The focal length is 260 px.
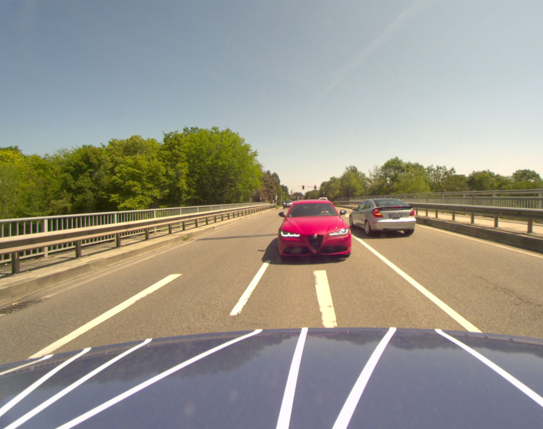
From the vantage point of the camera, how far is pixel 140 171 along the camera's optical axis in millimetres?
33436

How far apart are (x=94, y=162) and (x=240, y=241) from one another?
115ft

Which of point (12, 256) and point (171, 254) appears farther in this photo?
point (171, 254)

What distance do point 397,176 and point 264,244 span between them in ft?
144

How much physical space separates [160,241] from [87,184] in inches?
1263

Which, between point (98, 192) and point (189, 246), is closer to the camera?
point (189, 246)

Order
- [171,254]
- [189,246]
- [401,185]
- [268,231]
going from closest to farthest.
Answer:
1. [171,254]
2. [189,246]
3. [268,231]
4. [401,185]

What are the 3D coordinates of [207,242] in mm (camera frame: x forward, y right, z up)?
(10862, -2444, -1100)

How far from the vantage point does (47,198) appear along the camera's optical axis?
37.5 m

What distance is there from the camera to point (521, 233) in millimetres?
7362

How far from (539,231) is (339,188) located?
5788 centimetres

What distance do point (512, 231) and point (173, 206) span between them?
43453 mm

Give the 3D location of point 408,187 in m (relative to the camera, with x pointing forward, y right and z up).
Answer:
(40.44, 22.87, 4.40)

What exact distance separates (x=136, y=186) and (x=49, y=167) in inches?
1285

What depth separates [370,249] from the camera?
24.8ft

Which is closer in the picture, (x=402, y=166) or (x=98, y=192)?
(x=98, y=192)

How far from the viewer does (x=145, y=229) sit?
910 cm

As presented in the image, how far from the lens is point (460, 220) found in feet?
38.2

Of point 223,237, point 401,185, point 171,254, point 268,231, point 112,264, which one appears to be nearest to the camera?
point 112,264

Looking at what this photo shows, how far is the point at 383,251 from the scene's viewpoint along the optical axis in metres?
7.20

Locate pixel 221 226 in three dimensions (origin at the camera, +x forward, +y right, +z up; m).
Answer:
(15.13, -2.66, -0.63)

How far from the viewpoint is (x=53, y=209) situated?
34.8m

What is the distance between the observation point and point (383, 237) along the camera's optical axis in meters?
7.82
